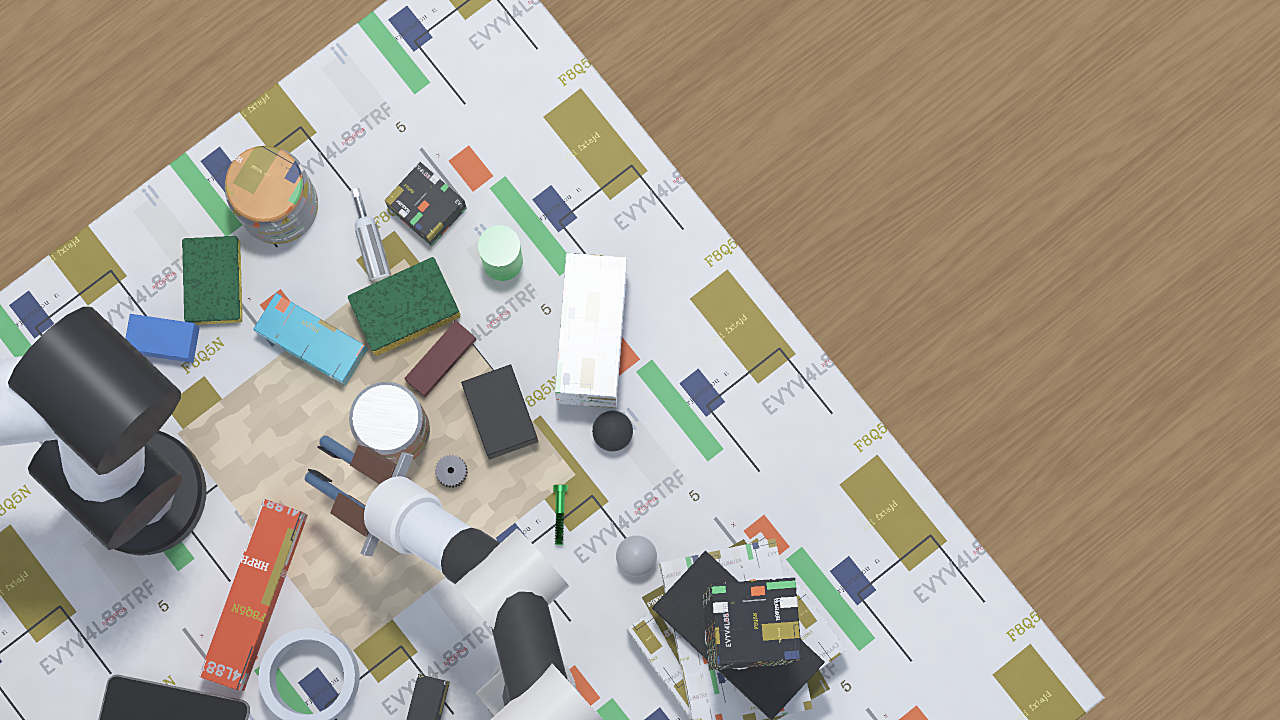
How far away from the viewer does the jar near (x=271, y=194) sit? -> 2.46 m
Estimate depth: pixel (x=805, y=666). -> 2.39 m
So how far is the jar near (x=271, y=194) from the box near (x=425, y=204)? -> 0.17 m
